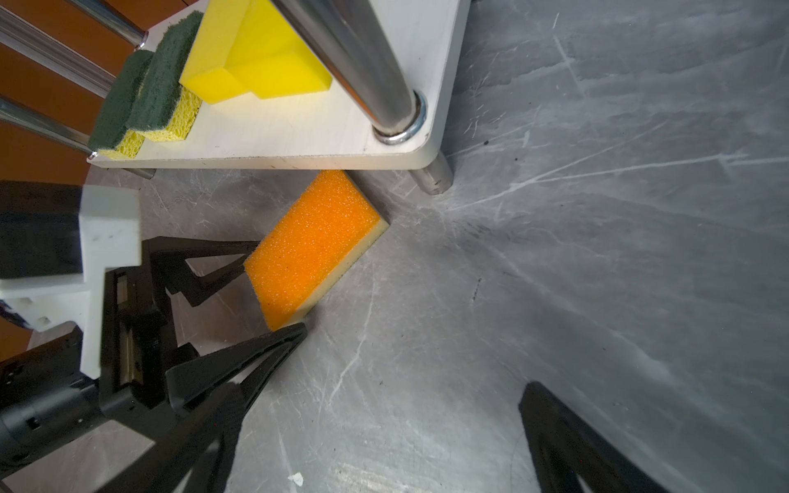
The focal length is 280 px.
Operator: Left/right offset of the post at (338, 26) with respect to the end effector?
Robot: 14mm left.
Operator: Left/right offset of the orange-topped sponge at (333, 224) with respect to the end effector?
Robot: 37mm left.
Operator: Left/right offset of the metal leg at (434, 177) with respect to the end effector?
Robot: 33mm right.
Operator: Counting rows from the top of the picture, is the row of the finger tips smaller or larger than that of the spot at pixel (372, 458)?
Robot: Smaller.
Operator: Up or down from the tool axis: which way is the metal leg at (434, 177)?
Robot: Up.
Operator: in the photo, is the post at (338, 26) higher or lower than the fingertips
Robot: Higher.
